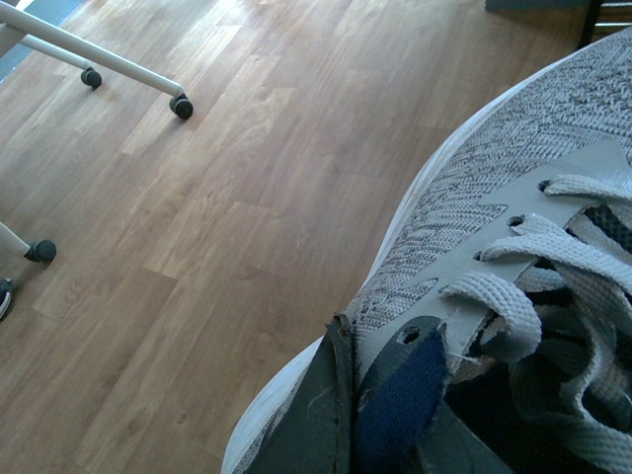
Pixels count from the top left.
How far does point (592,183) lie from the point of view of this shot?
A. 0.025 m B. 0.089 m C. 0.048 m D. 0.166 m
B
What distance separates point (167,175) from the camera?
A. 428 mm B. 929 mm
B
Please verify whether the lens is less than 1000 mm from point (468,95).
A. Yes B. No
A
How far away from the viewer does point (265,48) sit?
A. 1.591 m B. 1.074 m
B
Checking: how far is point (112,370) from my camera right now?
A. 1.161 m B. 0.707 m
B
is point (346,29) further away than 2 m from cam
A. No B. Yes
A
